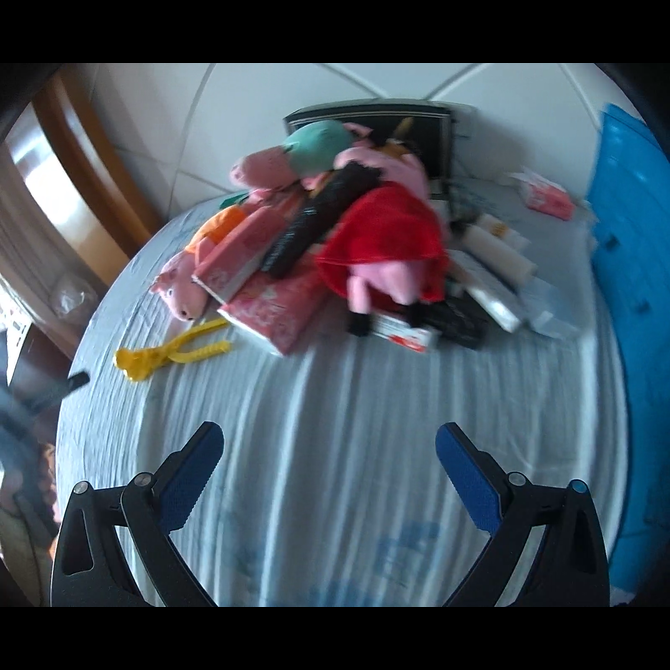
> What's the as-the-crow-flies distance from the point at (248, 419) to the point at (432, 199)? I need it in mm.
365 millimeters
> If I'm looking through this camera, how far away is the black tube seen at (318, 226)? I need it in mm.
224 millimeters
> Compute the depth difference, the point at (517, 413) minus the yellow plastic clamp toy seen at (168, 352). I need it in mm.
-102 millimeters
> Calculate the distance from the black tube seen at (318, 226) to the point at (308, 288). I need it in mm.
66 millimeters
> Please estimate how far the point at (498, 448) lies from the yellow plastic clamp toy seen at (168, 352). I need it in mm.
397 millimeters
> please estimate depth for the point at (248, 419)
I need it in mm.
245 millimeters
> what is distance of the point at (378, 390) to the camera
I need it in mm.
237 millimeters
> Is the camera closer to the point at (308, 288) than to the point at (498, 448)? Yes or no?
no
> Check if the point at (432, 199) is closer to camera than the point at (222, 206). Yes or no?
yes
